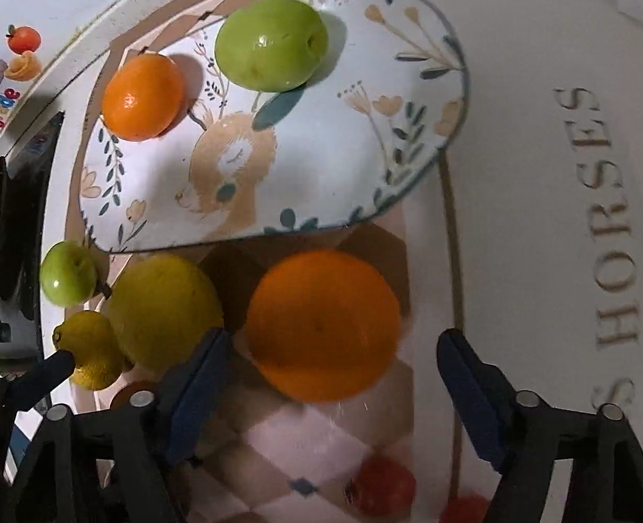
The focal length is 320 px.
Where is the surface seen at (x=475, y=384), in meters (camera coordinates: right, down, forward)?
(0.042, 0.034, 0.078)

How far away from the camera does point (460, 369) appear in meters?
0.09

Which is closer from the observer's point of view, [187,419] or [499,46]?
[187,419]

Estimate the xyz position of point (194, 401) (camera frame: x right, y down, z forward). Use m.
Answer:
(-0.036, 0.040, 0.081)

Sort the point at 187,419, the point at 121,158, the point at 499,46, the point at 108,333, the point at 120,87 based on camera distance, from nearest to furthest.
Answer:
the point at 187,419, the point at 499,46, the point at 120,87, the point at 108,333, the point at 121,158

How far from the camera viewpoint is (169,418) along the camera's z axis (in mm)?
69

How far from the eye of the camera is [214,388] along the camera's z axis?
9.5cm

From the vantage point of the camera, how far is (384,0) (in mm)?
133

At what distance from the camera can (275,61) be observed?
0.13 m

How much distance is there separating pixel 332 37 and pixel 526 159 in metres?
0.13

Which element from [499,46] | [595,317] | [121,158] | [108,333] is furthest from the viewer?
[121,158]

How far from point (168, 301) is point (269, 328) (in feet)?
0.17

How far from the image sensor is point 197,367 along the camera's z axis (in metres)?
0.09

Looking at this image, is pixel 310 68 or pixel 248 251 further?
pixel 248 251

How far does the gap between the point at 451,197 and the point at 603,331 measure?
10.3 cm

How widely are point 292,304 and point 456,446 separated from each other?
10.7 cm

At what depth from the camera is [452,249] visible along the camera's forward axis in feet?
0.45

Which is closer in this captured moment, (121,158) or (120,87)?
(120,87)

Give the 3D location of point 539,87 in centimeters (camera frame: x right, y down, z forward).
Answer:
(11.6, -9.2, 12.5)

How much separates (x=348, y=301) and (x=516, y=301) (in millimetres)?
80

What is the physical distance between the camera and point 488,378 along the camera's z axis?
7.7 centimetres

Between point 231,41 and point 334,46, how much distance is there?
62mm

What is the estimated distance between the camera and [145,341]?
129 mm
